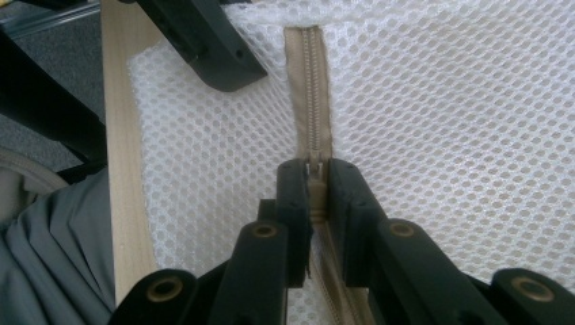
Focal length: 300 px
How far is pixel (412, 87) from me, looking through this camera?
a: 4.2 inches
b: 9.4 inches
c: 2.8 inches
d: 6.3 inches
a: 4.2 inches

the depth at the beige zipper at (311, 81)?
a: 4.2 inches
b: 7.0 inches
a: 4.2 inches

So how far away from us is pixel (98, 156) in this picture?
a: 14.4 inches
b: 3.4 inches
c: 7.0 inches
a: 14.4 inches

